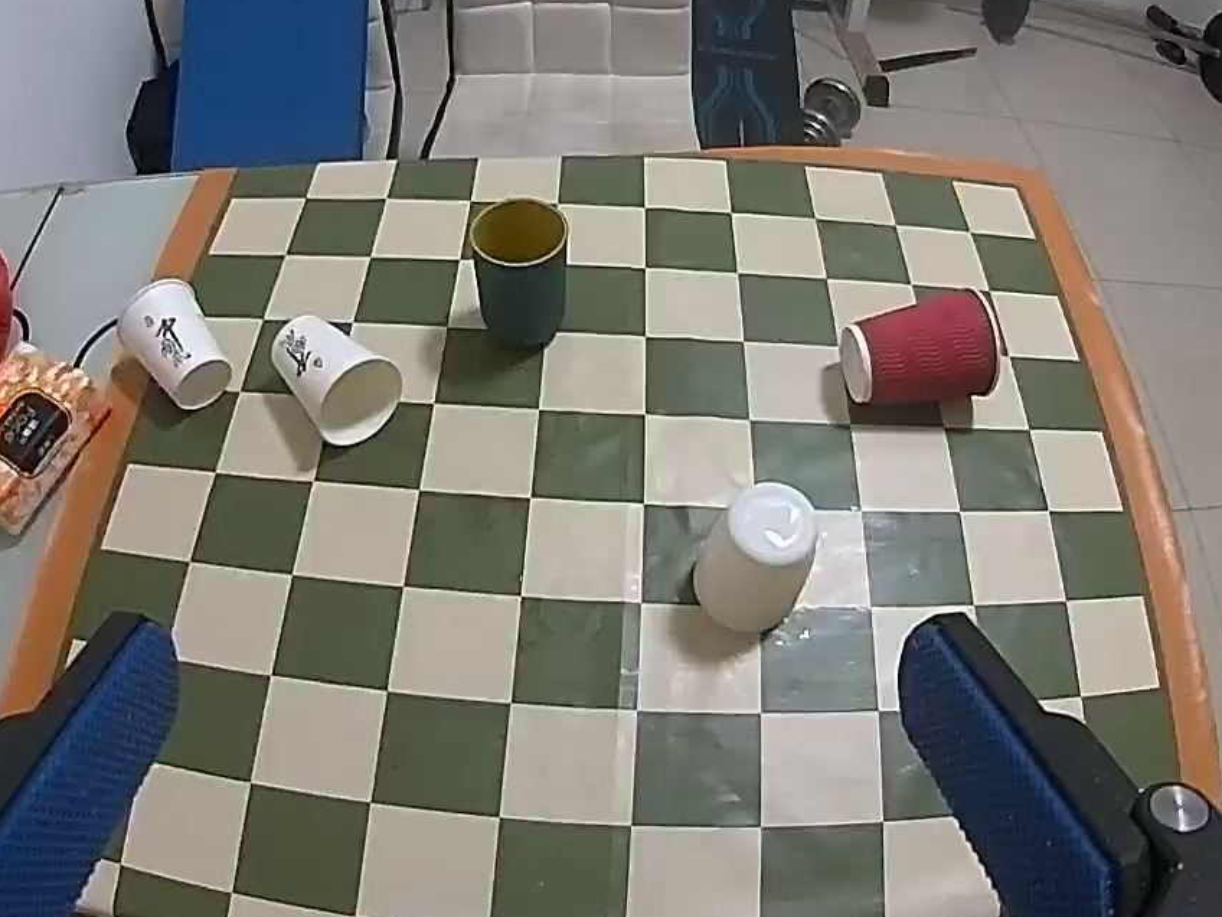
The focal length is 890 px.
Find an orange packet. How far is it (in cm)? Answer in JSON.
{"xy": [29, 428], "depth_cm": 60.9}
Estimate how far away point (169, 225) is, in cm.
81.9
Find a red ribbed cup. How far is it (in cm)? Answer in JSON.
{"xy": [920, 348], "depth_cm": 61.6}
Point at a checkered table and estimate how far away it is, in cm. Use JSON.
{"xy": [528, 767], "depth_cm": 51.0}
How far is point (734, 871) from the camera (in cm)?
46.2
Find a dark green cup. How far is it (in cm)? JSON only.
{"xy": [519, 273], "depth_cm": 63.3}
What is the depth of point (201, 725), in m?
0.525
